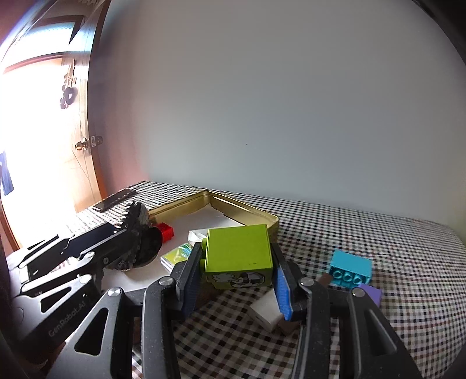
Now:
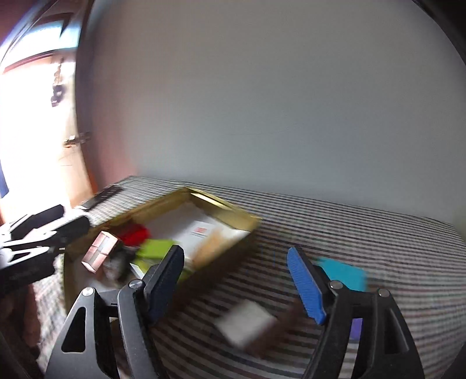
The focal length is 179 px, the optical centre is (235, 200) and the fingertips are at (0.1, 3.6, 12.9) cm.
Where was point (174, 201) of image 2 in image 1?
[194, 204]
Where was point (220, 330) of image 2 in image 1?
[254, 312]
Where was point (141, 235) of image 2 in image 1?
[165, 234]
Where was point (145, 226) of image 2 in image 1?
[169, 225]
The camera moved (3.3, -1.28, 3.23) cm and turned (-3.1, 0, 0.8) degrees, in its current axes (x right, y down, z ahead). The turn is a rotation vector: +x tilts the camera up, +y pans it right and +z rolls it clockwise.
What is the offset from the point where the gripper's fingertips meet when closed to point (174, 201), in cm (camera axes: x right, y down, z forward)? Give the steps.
In image 1: (194, 204)
Lens distortion: too large to triangulate
Estimated depth ~ 33.7 cm
Right of the camera ~ -12.0 cm
Down from the camera ~ 0.3 cm
From the fingertips = (right, down, depth) - fingertips = (-12.0, 0.3, 33.7) - (0.1, 3.6, 12.9) = (-12.1, -3.3, 20.8) cm
Between the fingers? no
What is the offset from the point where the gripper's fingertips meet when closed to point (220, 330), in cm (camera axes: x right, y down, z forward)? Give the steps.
In image 1: (254, 312)
Lens distortion: too large to triangulate
Estimated depth ~ 13.8 cm
Right of the camera ~ -1.4 cm
Down from the camera ~ 12.4 cm
From the fingertips = (right, down, depth) - fingertips = (-1.4, 12.4, 13.8) - (0.1, 3.6, 12.9) = (-1.5, 8.8, 0.9) cm
Between the fingers? no
